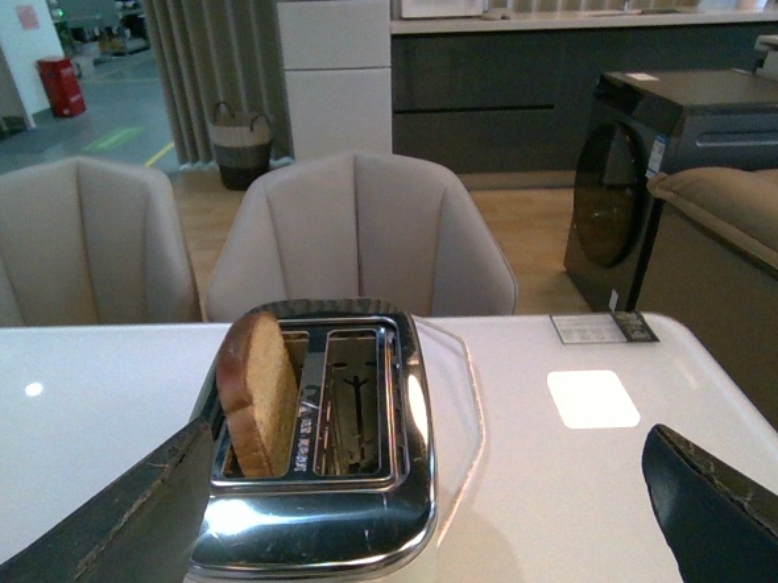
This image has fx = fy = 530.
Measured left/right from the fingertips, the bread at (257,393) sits 8.3 centimetres to the left.
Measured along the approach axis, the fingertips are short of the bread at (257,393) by 17.2 centimetres.
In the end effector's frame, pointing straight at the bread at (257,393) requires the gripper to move down.
